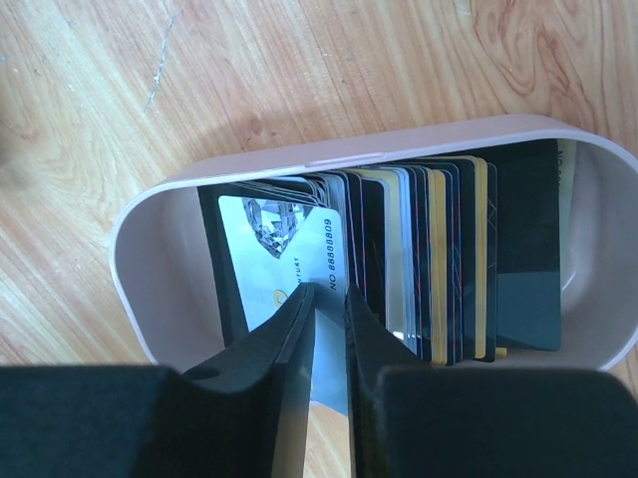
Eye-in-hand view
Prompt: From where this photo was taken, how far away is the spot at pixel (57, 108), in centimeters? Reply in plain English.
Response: In this image, the depth of the spot at pixel (57, 108) is roughly 18.7 centimeters.

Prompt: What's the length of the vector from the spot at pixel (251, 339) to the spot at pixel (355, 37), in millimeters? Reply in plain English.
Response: Taking depth into account, the spot at pixel (251, 339) and the spot at pixel (355, 37) are 118 millimeters apart.

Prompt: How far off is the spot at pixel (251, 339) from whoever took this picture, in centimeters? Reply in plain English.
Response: Measured from the camera, the spot at pixel (251, 339) is 9.5 centimeters away.

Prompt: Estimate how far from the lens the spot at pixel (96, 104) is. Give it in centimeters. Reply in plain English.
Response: The spot at pixel (96, 104) is at a depth of 18.3 centimeters.

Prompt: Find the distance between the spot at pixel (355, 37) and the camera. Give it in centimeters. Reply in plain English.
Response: The spot at pixel (355, 37) has a depth from the camera of 15.6 centimeters.

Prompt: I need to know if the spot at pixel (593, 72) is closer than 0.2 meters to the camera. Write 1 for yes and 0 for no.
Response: 1

